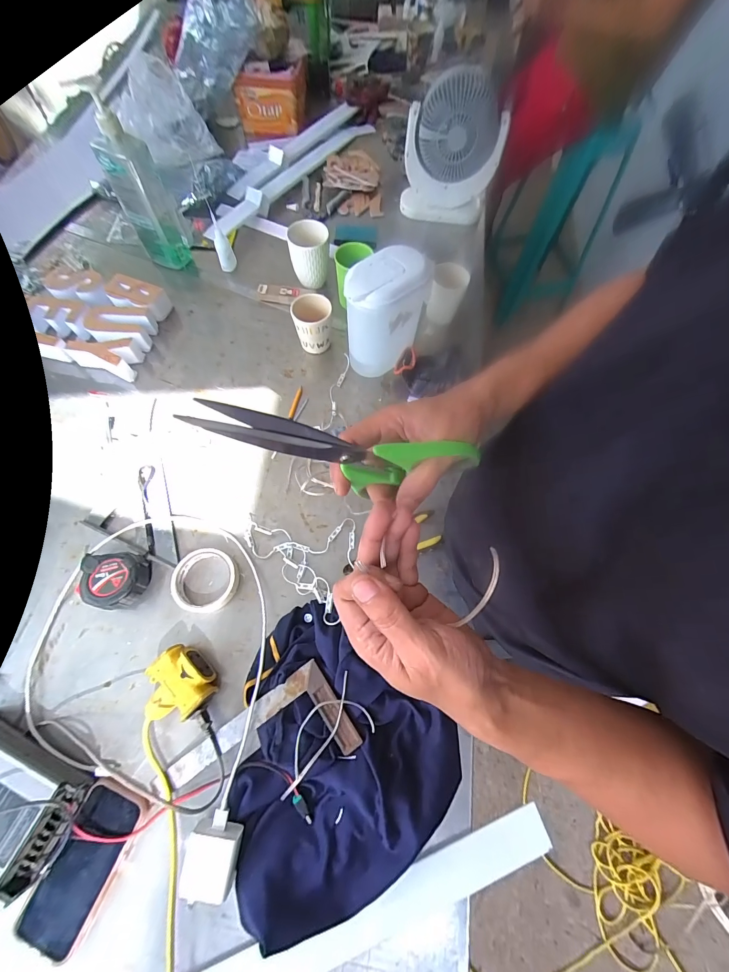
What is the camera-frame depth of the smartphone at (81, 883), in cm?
40.8
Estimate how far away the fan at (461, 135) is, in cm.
77.7
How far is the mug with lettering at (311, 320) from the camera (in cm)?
69.1
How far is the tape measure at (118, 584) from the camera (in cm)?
52.6
